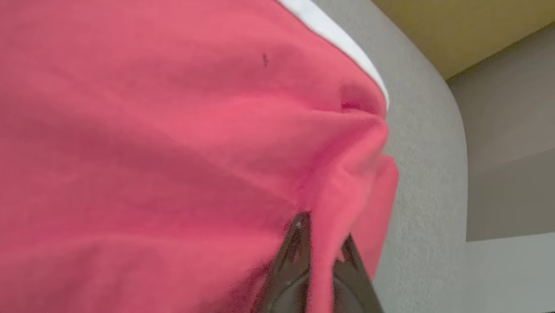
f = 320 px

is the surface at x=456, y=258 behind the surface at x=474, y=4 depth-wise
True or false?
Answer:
false
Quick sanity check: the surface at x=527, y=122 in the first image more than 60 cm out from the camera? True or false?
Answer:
false
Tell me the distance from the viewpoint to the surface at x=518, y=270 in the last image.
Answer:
I'd estimate 48.8 cm.
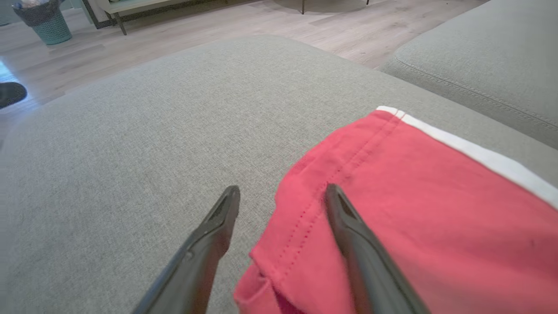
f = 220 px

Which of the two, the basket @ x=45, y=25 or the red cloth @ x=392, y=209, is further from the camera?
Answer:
It would be the basket.
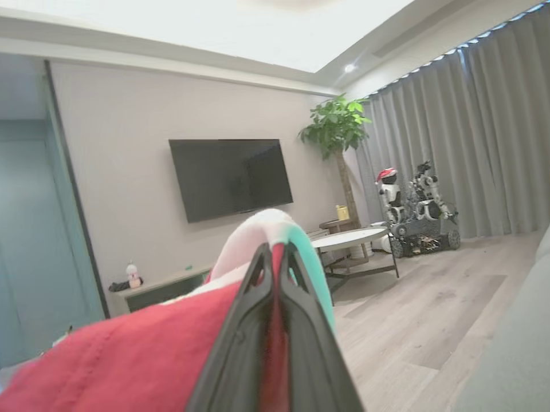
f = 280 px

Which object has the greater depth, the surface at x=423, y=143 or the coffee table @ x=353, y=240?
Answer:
It would be the surface at x=423, y=143.
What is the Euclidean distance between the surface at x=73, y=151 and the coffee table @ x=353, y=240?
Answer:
Somewhere around 209.4 cm.
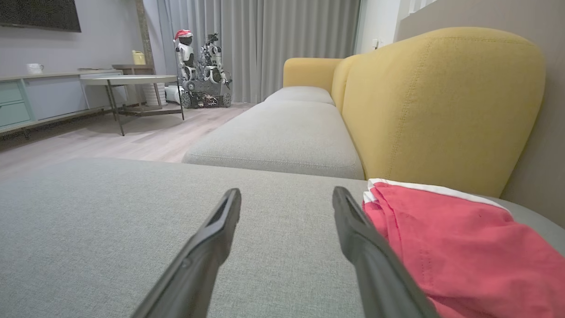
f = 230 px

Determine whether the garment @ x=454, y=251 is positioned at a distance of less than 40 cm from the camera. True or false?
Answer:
true
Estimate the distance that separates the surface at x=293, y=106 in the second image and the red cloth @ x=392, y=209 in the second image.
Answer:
That's roughly 16.5 cm.
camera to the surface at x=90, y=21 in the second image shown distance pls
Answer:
Looks like 164.8 cm.
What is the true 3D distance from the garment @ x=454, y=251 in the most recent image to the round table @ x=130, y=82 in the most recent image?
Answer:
~233.6 cm
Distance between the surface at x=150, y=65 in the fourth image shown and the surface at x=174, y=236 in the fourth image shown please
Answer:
334.1 cm or so.
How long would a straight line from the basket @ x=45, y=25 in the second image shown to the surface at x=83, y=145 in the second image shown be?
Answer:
approx 202.0 cm
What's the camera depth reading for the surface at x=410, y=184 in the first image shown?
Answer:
Somewhere near 28.5 cm.
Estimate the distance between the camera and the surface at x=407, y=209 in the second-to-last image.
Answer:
Roughly 339.5 cm from the viewpoint.
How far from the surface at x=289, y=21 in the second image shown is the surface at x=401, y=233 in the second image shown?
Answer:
About 191.9 cm.
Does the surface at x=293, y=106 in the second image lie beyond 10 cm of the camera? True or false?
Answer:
true
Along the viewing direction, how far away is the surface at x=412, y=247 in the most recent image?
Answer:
It's about 16.5 cm away.
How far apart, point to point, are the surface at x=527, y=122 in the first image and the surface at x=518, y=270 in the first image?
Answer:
It comes to 29.1 cm.
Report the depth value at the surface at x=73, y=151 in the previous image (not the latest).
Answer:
199.9 cm.
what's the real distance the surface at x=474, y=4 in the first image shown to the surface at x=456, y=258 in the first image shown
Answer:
Roughly 30.0 cm in a straight line.
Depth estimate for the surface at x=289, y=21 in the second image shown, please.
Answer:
Estimated at 160.1 cm.
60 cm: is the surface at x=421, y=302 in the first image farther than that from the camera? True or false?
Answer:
false
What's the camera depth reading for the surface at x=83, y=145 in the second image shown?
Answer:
Roughly 21.5 cm.
